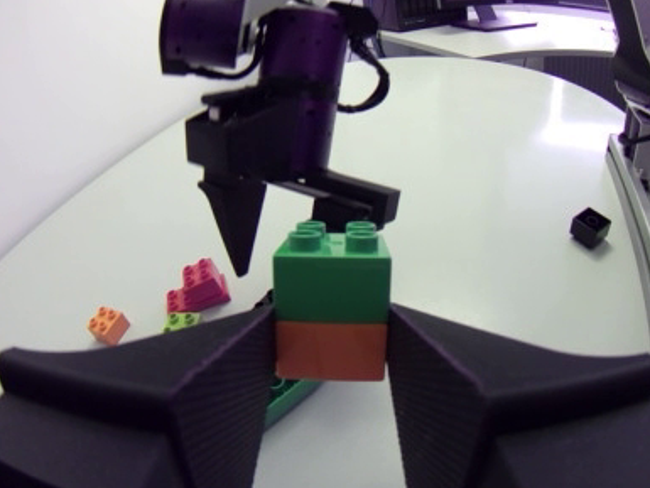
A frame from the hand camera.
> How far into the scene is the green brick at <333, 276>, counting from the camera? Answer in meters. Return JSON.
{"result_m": 0.102}
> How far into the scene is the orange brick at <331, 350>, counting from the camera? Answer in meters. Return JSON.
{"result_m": 0.108}
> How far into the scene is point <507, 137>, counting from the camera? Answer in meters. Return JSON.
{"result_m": 0.497}
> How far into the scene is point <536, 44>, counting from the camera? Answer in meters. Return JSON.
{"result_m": 0.936}
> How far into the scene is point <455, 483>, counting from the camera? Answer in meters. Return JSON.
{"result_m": 0.052}
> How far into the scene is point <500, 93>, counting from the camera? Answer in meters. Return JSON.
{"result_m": 0.635}
